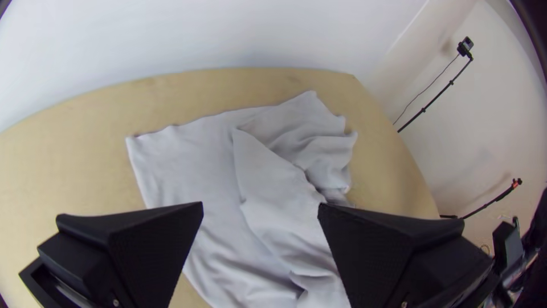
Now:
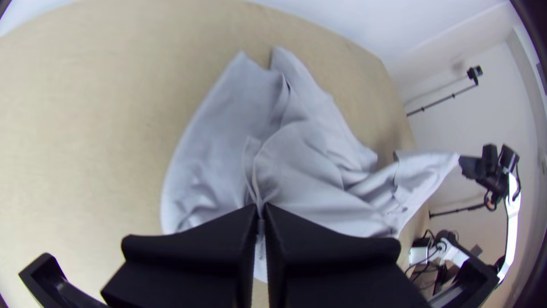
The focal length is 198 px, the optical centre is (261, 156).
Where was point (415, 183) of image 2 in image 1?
hidden
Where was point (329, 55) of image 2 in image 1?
[248, 110]
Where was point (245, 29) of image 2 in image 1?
[119, 127]
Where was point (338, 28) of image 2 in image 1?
[276, 60]
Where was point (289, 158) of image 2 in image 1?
hidden
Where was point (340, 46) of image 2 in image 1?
[275, 86]
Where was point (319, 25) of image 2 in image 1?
[243, 68]
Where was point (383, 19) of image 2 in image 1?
[332, 26]
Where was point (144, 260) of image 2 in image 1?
on the gripper
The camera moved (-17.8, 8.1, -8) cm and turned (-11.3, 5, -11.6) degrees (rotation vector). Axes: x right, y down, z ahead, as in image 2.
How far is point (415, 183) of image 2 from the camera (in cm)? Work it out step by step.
In image 1: hidden, so can't triangulate
Estimated depth ≈ 27.0 cm
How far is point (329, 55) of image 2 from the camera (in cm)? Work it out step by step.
In image 1: (248, 110)
Lens distortion: too large to triangulate
Estimated depth ≈ 38.0 cm
